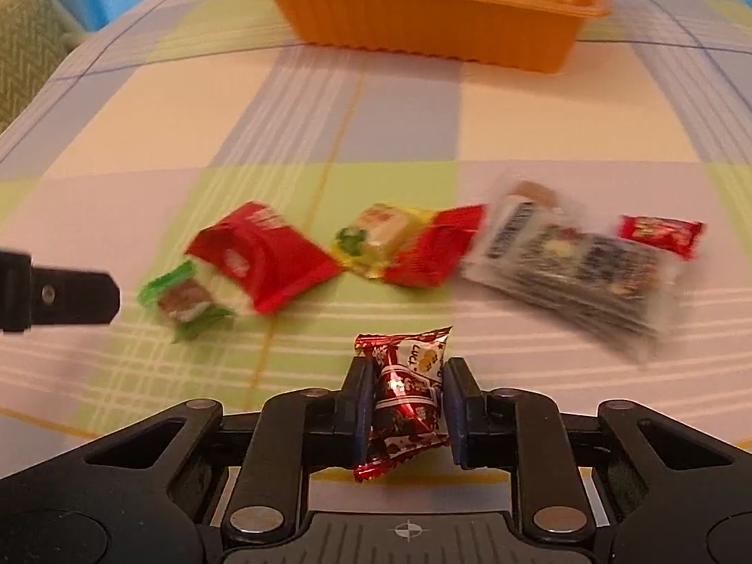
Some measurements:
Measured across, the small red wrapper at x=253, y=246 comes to 0.034 m.
